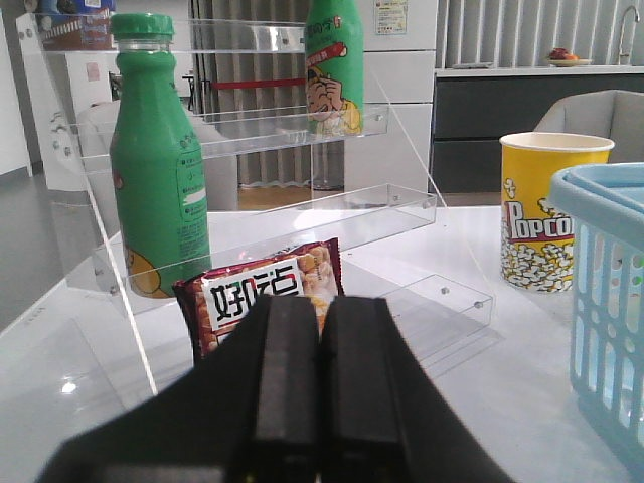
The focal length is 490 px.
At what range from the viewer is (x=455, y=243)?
0.768 meters

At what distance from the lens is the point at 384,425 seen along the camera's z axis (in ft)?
0.238

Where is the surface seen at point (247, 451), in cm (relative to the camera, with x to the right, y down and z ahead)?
(-1.1, 3.3, 7.0)

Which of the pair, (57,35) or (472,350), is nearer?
(57,35)

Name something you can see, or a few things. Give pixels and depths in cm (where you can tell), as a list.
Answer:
- green bottle (156, 161): 35.1 cm
- popcorn cup (548, 210)

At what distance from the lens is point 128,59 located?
339mm

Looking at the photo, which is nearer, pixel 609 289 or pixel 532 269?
pixel 609 289

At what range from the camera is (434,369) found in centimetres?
45.7

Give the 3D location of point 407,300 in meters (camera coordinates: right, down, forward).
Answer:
(0.100, 0.097, 0.587)

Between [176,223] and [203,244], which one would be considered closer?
[176,223]

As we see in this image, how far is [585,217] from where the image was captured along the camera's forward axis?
0.321 m

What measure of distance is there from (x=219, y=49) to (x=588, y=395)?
46.6cm

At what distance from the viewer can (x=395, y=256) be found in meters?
0.721

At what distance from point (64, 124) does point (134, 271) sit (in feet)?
0.478

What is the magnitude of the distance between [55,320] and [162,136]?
325mm

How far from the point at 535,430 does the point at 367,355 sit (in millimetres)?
355

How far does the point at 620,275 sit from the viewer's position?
1.080 ft

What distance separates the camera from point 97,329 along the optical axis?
1.759ft
